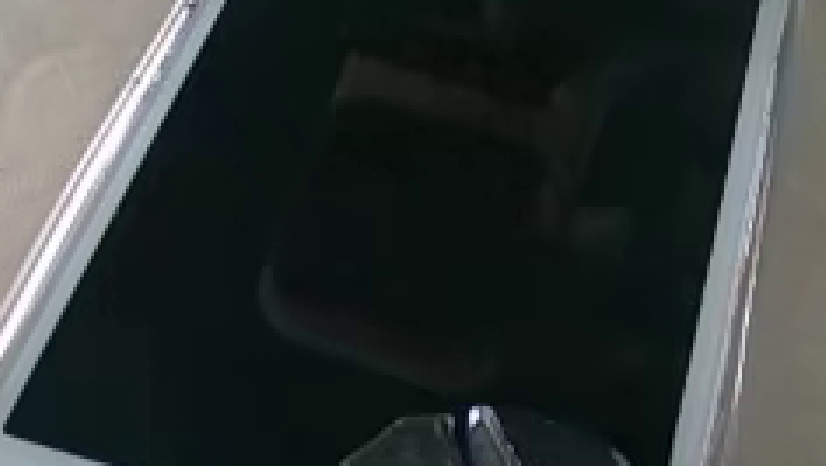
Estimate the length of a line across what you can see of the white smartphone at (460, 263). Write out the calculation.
Real size ≈ 6.3 cm
Edge pixels: (62, 203), (743, 307)
Apparent size = √((743 − 62)² + (307 − 203)²) = 689 px
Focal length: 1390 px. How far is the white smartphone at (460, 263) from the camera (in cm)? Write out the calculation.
Distance from the camera = focal length × real size ÷ apparent size = 1390 × 6.3 ÷ 689 = 12.7 cm
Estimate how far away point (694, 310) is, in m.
0.124
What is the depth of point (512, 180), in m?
0.130
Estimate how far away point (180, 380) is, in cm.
11.7
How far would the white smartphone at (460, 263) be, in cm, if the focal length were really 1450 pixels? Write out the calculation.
Distance from the camera = focal length × real size ÷ apparent size = 1450 × 6.3 ÷ 689 = 13.3 cm
